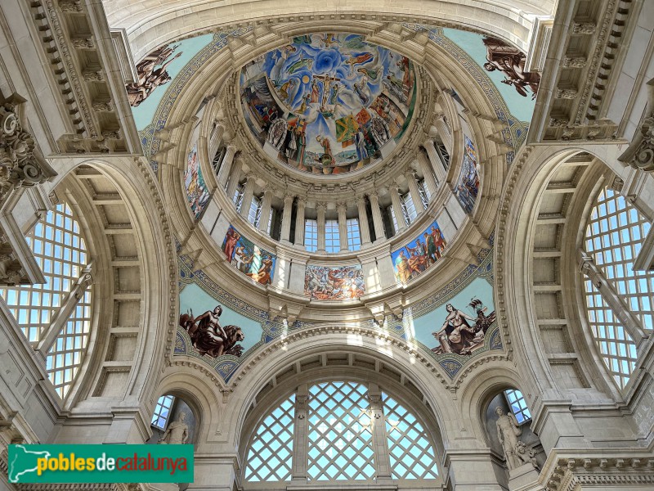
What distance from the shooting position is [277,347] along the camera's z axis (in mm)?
18438

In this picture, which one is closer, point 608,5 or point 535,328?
point 608,5

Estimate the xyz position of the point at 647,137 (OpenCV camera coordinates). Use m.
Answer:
(4.03, -1.36, 6.59)

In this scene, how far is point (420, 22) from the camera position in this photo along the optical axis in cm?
1119

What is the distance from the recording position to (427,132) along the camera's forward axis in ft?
74.0

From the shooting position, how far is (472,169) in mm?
17922

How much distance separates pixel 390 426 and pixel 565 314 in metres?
6.95

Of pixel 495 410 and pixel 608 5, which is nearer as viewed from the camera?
pixel 608 5

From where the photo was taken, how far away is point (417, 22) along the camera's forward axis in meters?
11.2

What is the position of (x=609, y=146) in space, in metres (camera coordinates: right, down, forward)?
(5.40, -1.88, 10.02)

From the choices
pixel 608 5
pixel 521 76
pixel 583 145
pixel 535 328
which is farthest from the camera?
pixel 535 328

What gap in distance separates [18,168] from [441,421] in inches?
549

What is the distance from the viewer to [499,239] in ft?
54.5

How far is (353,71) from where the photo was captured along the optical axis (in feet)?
83.6

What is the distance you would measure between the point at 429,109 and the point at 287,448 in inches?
577

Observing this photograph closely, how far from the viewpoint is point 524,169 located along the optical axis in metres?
15.2

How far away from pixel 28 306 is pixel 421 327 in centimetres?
1206

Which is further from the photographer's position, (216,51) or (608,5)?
(216,51)

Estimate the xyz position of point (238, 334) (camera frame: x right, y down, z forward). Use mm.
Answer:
(-3065, 3065, 18109)

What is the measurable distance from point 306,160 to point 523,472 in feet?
56.5

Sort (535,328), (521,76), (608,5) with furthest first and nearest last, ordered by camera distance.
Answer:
(535,328), (521,76), (608,5)

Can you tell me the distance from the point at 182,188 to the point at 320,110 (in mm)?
12222

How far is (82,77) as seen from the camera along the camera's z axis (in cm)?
741
